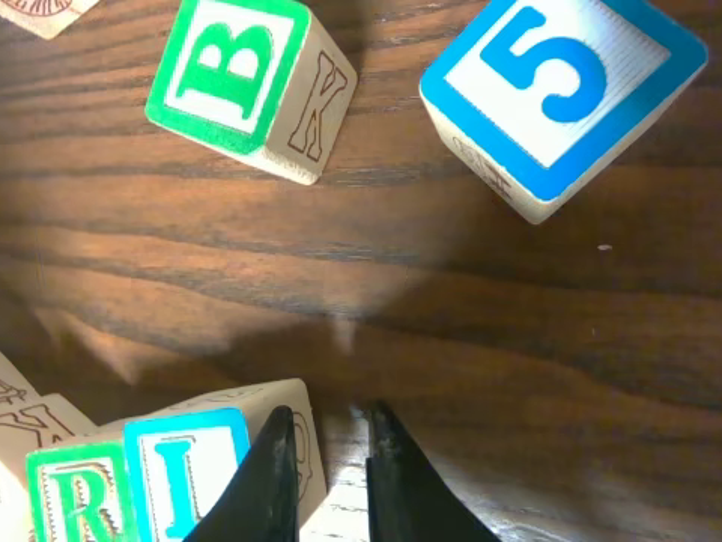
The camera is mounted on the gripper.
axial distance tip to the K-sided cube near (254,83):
27mm
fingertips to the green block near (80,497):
51mm
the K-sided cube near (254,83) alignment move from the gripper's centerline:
Left by 12mm, then up by 65mm
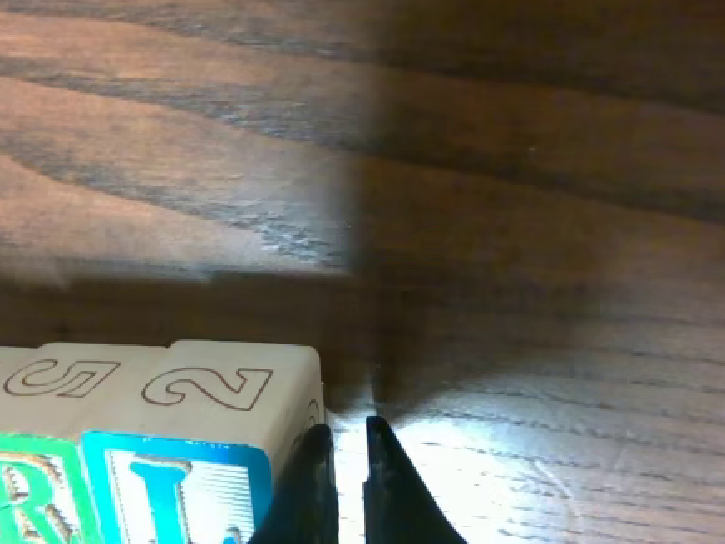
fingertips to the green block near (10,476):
51mm
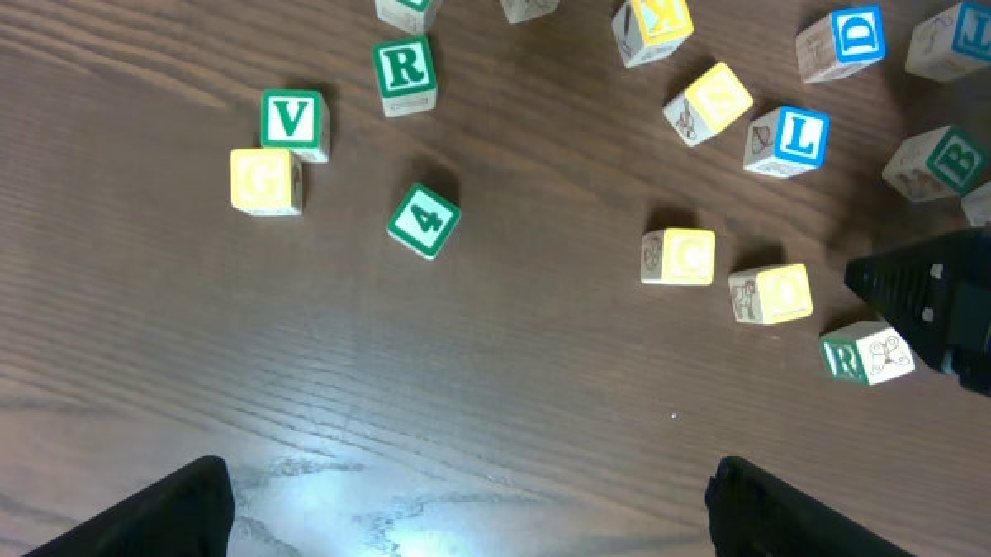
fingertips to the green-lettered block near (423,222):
202mm
